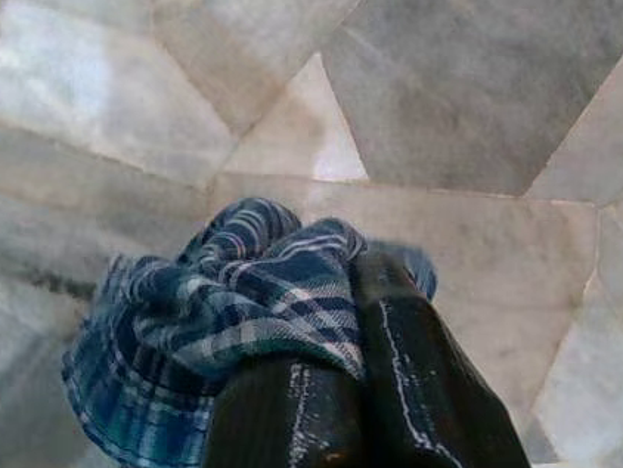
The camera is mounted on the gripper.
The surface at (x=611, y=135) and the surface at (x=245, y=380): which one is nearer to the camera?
The surface at (x=245, y=380).
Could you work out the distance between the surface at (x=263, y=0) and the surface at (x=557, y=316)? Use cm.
About 52.9 centimeters apart.
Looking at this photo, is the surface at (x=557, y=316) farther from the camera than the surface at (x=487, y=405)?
Yep.
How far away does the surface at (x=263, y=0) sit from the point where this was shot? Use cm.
The surface at (x=263, y=0) sits about 74.7 centimeters away.
